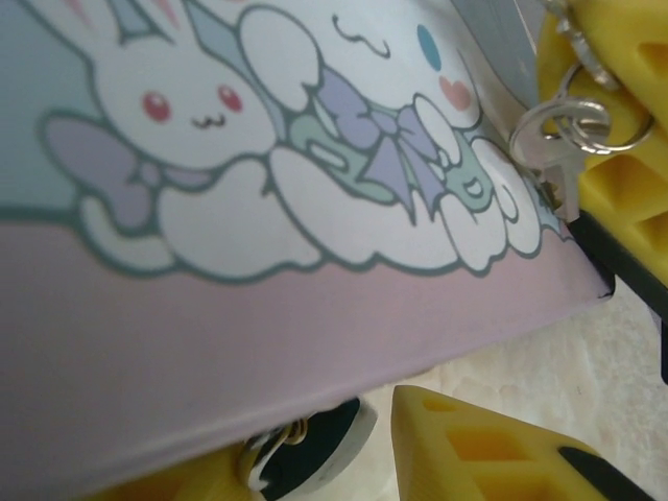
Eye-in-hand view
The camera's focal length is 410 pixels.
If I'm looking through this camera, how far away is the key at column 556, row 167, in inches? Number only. 3.0
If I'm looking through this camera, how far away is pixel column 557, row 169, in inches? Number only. 3.0
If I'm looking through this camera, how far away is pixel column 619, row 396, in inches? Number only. 11.7
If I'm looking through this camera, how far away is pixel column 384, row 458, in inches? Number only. 5.2
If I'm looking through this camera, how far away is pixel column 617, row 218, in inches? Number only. 3.0
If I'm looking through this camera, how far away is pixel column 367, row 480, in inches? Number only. 4.9
